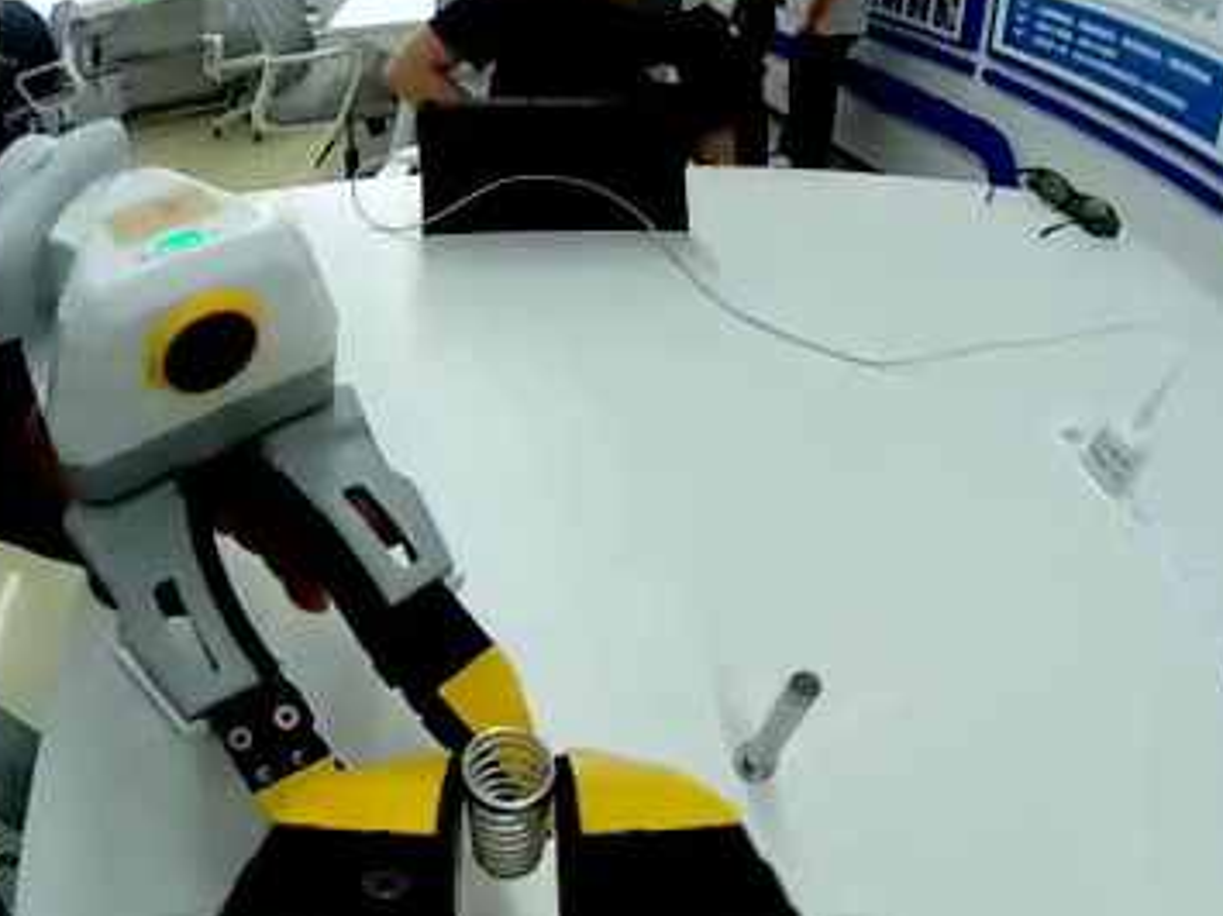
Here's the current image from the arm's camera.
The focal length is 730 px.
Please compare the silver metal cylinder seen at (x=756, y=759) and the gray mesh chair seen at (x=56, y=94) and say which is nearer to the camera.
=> the silver metal cylinder
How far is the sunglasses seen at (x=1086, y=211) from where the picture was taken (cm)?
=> 69.5cm
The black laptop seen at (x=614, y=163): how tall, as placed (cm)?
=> 10.3cm
